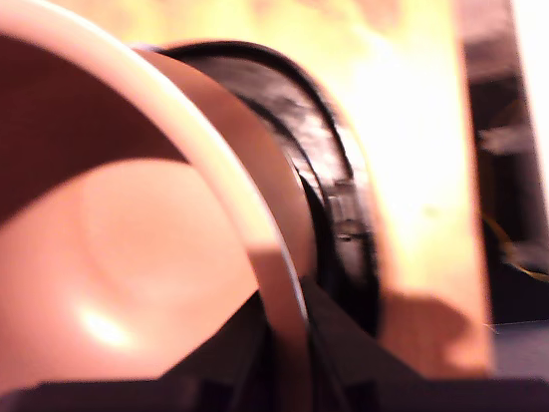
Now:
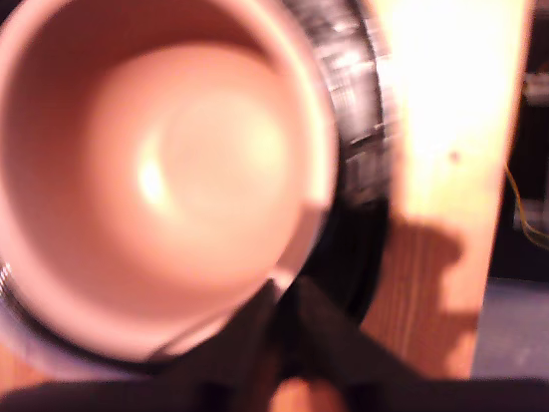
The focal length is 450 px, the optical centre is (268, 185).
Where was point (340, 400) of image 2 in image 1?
on the gripper
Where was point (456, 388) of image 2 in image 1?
on the gripper
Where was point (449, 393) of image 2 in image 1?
on the gripper
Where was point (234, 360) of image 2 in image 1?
on the gripper
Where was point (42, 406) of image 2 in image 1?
on the gripper
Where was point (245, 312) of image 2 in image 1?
on the gripper
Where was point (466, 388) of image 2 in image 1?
on the gripper
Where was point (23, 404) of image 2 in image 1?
on the gripper
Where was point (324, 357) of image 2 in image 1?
on the gripper
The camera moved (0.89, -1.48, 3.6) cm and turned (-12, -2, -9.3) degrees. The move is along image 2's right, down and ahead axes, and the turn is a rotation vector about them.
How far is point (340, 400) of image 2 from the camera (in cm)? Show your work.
Match in image 1: it moves with the camera, so can't triangulate
Estimated depth ≈ 8.1 cm
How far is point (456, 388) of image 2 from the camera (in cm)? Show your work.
Match in image 1: it moves with the camera, so can't triangulate
Estimated depth ≈ 5.6 cm
